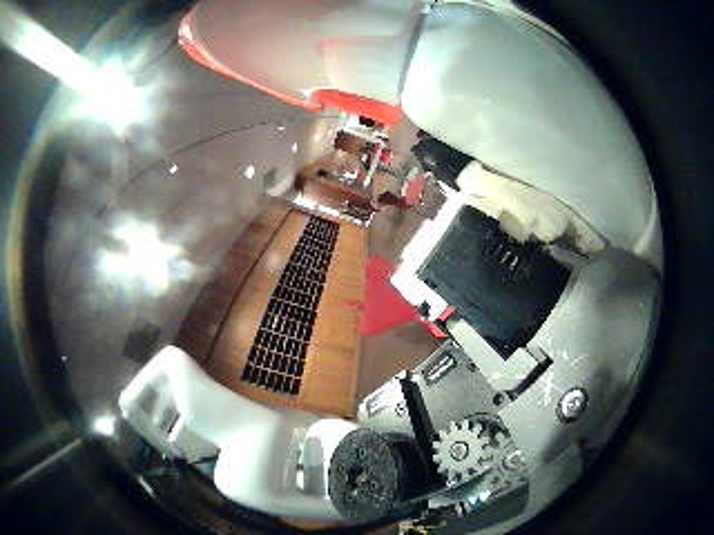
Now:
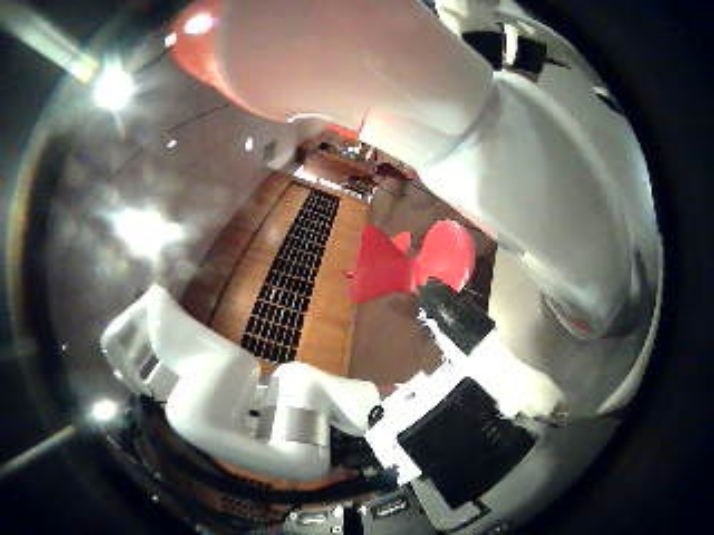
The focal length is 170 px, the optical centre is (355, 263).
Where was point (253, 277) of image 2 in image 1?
[254, 306]
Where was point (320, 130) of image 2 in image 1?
[317, 158]
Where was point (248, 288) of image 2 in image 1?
[250, 317]
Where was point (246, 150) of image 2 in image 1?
[246, 177]
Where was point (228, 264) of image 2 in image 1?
[229, 292]
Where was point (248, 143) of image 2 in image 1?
[249, 171]
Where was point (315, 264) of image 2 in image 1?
[317, 291]
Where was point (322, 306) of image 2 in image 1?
[325, 335]
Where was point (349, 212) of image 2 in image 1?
[348, 238]
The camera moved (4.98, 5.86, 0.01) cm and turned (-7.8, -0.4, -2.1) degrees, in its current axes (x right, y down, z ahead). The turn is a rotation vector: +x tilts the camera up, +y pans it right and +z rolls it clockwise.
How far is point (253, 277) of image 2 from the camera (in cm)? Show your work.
Same point in image 1: (254, 306)
Lens distortion: too large to triangulate
Depth ~ 257.8 cm
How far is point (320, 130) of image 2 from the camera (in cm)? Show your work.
Same point in image 1: (317, 158)
Lens distortion: too large to triangulate
Depth ~ 397.5 cm
